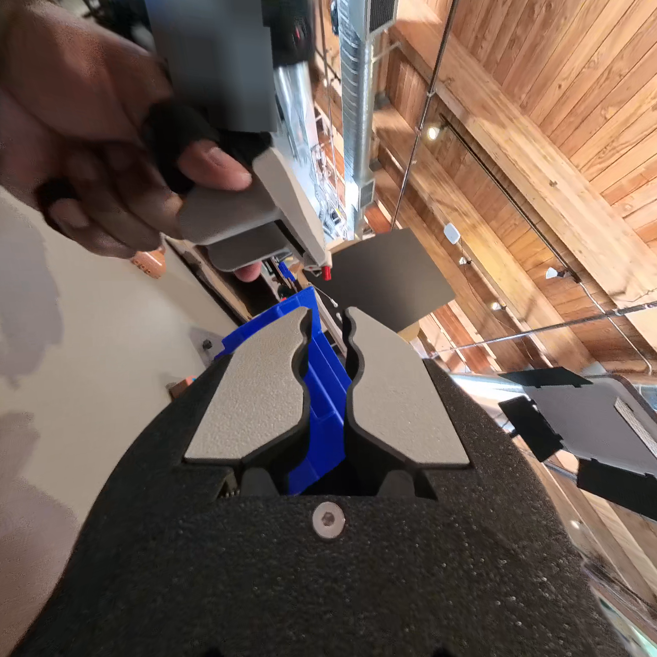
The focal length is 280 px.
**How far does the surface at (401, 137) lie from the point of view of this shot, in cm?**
385.6 cm from the camera.

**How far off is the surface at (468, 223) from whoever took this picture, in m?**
It's 3.601 m away.

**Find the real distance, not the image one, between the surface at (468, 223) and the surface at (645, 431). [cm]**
Roughly 372.3 cm in a straight line.

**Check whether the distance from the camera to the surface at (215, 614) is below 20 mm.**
No

